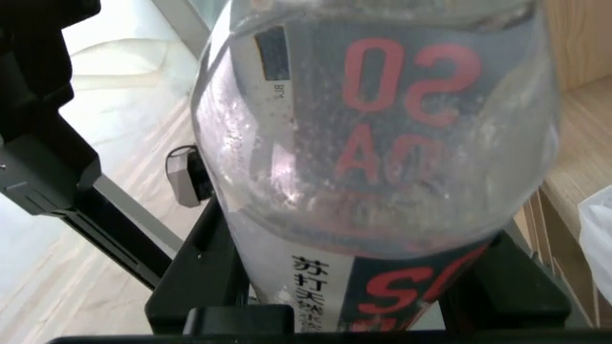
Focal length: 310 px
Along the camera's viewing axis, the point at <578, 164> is 57.6 cm out.
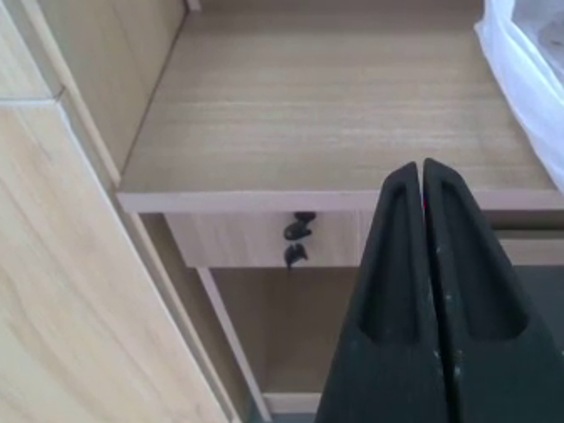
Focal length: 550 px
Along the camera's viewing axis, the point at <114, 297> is 61.8 cm out.
